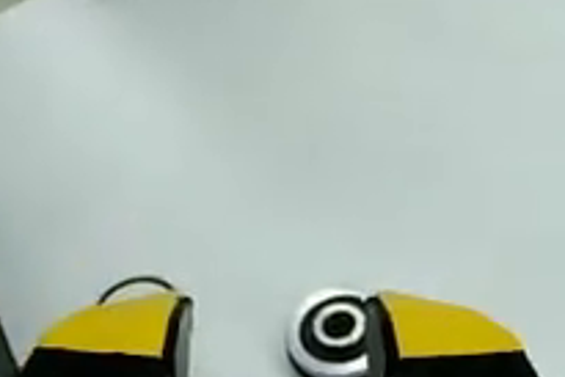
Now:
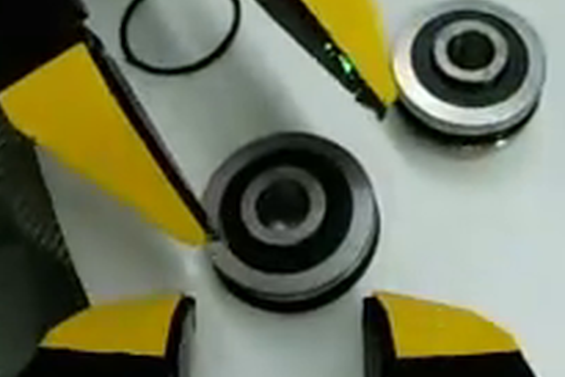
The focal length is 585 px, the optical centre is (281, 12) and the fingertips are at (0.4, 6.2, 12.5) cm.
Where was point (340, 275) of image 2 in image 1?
out of view
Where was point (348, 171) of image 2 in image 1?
out of view
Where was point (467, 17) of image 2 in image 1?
[339, 301]
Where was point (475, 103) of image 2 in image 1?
[350, 359]
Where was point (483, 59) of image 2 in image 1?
[347, 331]
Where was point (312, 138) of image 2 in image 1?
out of view
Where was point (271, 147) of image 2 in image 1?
out of view
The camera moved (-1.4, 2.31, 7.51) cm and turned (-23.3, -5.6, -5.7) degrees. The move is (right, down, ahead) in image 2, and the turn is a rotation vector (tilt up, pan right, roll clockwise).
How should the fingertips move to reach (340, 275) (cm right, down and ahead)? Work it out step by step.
Match in image 1: out of view, so can't triangulate
Depth by eye ≈ 12.1 cm
Right of the camera ≈ 1.3 cm
Down from the camera ≈ 5.9 cm
From the fingertips = (right, down, depth) - fingertips = (1.3, 5.9, 12.1) - (0.4, 6.2, 12.5) = (0.9, -0.3, -0.4) cm
Between the fingers? yes
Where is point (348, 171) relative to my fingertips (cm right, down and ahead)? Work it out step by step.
Match in image 1: out of view, so can't triangulate
Depth by eye ≈ 13.3 cm
Right of the camera = (x - centre x) · depth / focal length = (348 - 281) · 13.3 / 585 = 1.5 cm
Down from the camera = (y - centre y) · depth / focal length = (171 - 12) · 13.3 / 585 = 3.6 cm
From the fingertips = (right, down, depth) - fingertips = (1.5, 3.6, 13.3) - (0.4, 6.2, 12.5) = (1.1, -2.6, 0.8) cm
Between the fingers? no
